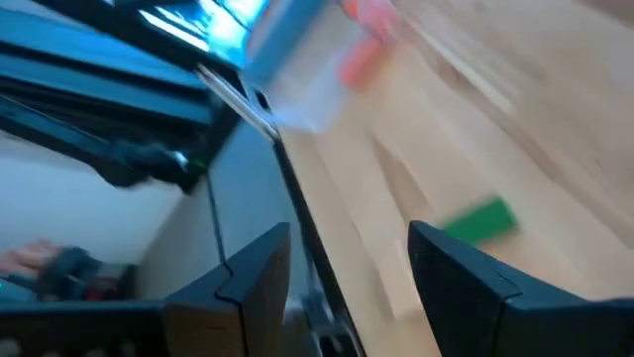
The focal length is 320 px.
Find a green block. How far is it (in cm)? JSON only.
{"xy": [478, 220], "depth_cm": 24.6}
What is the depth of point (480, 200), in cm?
26.0
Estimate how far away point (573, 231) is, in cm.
21.4
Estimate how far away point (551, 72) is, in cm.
24.5
